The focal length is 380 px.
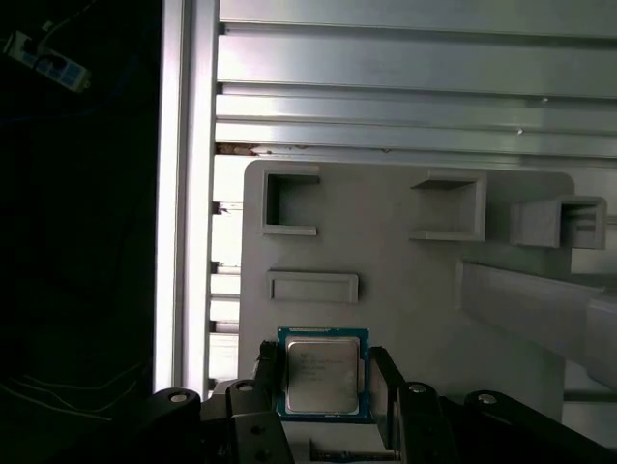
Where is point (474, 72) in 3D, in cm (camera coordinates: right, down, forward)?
(11.1, -10.7, 25.7)

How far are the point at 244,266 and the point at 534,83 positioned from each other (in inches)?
8.99

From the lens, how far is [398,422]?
104 millimetres

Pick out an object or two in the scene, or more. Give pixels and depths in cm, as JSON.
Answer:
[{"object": "cpu", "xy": [324, 376], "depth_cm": 15.4}, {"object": "light grey fixture plate", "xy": [405, 280], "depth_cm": 25.0}]

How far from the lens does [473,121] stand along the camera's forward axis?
0.846ft

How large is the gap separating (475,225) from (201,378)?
200 millimetres

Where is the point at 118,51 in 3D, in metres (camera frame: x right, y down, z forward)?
(-0.542, -0.513, 1.088)

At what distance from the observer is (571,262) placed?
0.25 meters

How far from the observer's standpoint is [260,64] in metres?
0.26

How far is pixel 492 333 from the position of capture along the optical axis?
0.25 m

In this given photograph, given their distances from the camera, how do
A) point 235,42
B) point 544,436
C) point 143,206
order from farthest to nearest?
1. point 143,206
2. point 235,42
3. point 544,436

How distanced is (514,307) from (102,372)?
1202mm

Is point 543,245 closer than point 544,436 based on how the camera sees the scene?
No

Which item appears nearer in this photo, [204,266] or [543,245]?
[543,245]

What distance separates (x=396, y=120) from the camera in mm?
258

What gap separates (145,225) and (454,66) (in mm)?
1011

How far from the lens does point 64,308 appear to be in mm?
1089

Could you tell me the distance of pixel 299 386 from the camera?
15.4cm
